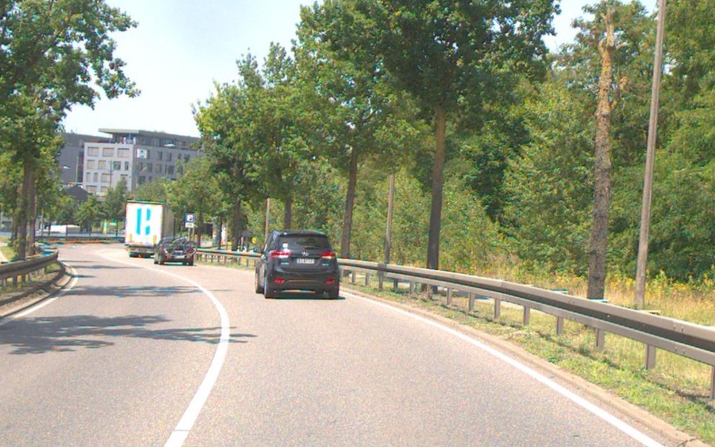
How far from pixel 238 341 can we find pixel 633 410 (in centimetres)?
799

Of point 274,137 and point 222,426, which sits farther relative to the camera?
point 274,137

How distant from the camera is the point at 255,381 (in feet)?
41.4

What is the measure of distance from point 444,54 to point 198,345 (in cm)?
1359

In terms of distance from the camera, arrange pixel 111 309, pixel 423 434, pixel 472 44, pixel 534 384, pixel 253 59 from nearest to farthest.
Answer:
pixel 423 434, pixel 534 384, pixel 111 309, pixel 472 44, pixel 253 59

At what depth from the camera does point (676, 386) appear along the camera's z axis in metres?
11.4

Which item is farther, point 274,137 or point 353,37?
point 274,137

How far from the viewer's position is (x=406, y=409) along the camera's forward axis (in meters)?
10.5

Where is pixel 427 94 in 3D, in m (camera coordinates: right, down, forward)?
(1.73, -3.01, 28.67)

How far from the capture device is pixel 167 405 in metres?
10.7

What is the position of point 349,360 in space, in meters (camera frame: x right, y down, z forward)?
(-0.10, 1.60, 14.52)

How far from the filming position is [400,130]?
3846 cm

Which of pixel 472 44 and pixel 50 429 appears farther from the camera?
pixel 472 44

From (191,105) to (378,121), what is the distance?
80.4 ft

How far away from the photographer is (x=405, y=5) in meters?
26.6

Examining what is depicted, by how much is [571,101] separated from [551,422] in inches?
1524

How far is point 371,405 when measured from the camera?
10698 millimetres

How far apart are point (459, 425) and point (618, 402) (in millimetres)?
1813

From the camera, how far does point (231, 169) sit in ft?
213

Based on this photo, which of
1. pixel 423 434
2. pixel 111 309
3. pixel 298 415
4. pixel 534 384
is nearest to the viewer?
pixel 423 434

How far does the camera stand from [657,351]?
12.6m

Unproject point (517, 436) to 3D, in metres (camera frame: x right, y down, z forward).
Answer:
(1.25, 1.58, 9.12)

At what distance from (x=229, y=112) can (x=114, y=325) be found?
33483 mm
